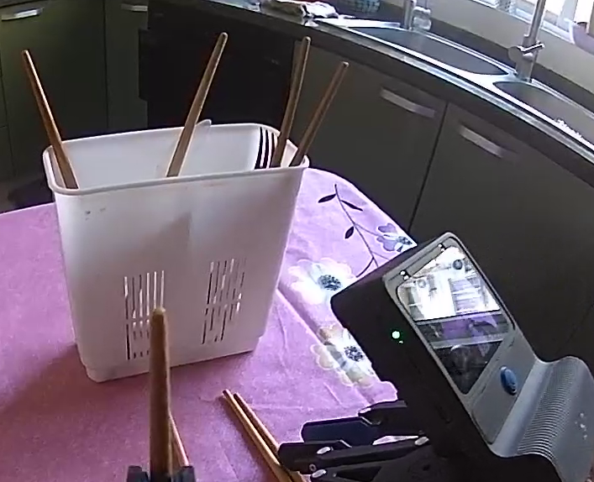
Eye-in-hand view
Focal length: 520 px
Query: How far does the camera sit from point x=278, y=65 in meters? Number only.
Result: 1.213
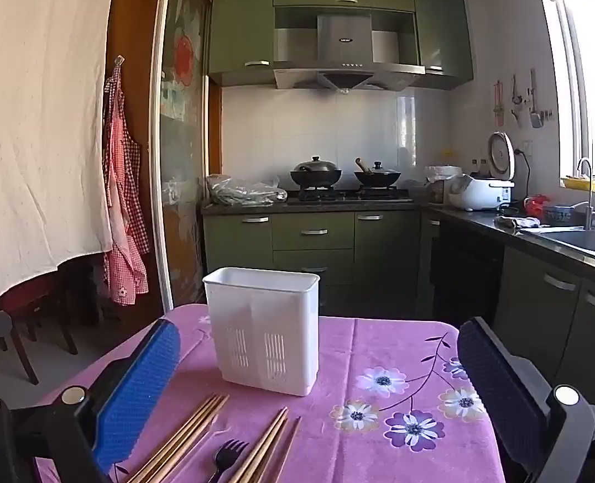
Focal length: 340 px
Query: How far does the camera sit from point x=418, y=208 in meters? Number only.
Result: 1.890
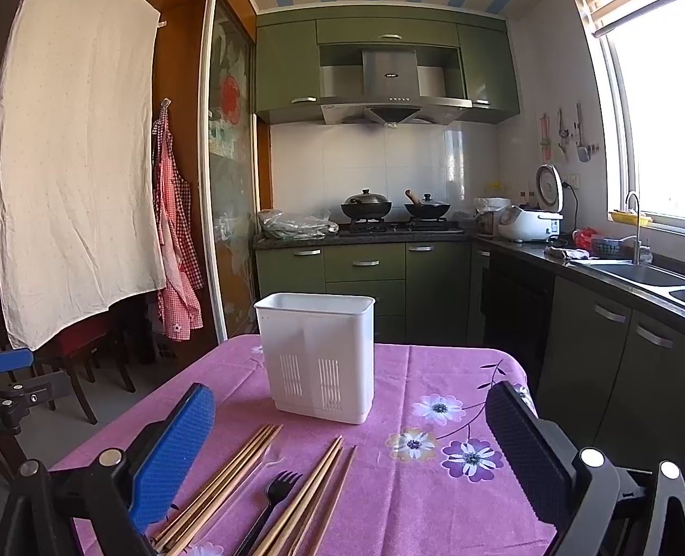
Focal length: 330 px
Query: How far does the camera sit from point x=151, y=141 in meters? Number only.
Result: 1.220
